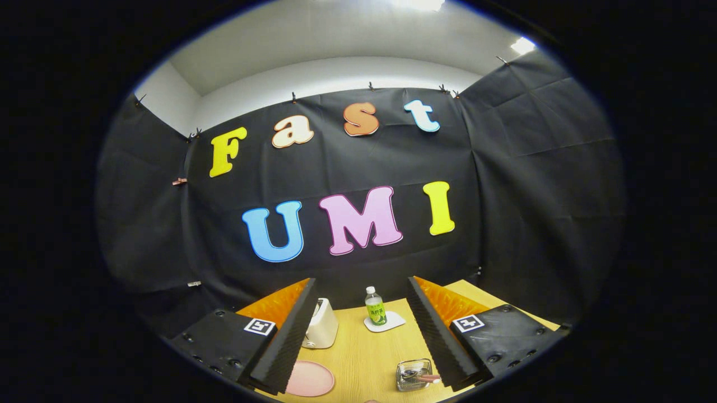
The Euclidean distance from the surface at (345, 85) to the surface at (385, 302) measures 150.2 cm.
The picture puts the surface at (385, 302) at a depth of 83.8 cm.
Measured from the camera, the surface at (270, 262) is 82.9 cm away.
